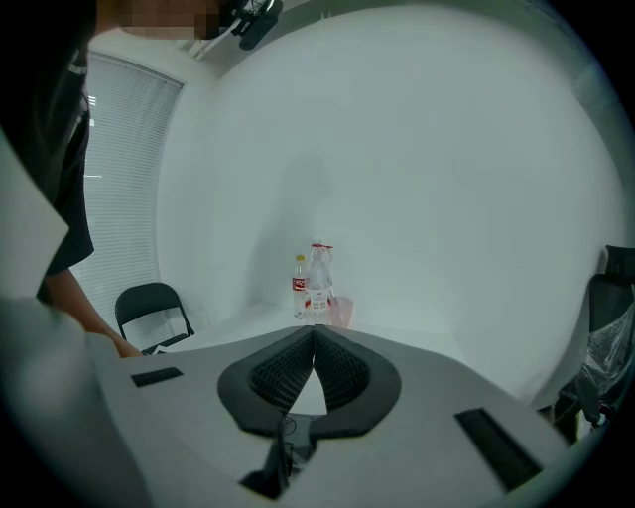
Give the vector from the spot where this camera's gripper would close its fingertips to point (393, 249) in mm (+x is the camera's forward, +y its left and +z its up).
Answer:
(332, -248, 59)

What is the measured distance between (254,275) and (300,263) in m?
0.27

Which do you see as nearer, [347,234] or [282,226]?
[347,234]

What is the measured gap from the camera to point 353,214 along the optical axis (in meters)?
0.48

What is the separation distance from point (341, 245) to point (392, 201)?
21.6cm

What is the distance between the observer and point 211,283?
0.81 meters

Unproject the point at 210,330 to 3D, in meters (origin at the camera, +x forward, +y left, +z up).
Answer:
(0.407, 0.356, -0.269)

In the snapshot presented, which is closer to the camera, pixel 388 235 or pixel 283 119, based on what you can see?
pixel 388 235

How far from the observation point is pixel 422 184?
1.242ft

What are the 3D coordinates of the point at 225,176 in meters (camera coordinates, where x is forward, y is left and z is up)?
(0.695, 0.497, 0.412)

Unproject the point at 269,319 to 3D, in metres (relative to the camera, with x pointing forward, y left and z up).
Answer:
(0.522, 0.178, -0.260)

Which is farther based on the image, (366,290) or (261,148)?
(261,148)

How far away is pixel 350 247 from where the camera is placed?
1.613 ft

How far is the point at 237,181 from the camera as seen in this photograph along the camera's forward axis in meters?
0.66

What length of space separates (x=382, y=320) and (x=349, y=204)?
41.7cm

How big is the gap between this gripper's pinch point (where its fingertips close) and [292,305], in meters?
0.54

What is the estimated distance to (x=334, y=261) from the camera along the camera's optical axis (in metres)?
0.52

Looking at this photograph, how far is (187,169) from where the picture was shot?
862 mm

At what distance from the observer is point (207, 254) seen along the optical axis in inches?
31.16

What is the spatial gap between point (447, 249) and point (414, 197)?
19.0 centimetres

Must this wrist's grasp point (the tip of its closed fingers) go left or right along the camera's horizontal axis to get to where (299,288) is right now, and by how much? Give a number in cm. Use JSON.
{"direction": "left", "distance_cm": 5.6}

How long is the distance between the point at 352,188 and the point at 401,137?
24.2 centimetres

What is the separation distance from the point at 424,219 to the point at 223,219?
886 millimetres

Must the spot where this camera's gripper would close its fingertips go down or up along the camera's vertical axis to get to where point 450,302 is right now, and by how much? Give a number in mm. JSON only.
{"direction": "down", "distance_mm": 112}

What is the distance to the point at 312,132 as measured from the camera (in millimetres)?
497
